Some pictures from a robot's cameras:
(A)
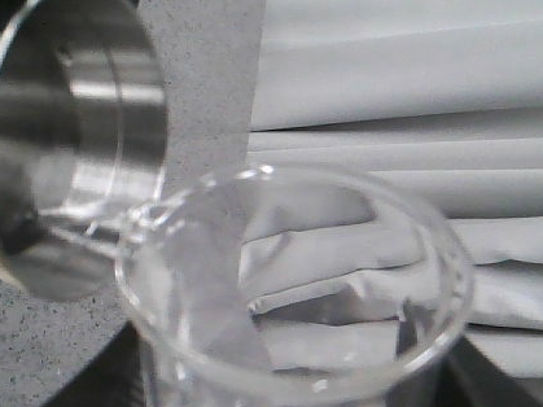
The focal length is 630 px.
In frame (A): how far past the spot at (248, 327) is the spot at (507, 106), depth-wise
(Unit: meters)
About 0.462 m.

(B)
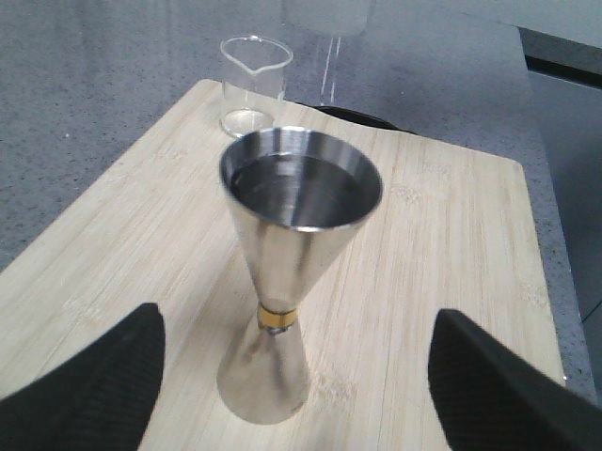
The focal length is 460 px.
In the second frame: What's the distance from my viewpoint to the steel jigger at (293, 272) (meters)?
About 0.137 m.

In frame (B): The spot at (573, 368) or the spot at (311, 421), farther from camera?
The spot at (573, 368).

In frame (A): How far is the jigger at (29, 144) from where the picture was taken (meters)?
About 0.106 m.

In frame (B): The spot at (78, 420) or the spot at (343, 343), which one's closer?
The spot at (78, 420).

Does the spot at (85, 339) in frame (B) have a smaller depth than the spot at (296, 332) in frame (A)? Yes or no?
No.

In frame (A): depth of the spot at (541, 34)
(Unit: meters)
About 0.586 m.

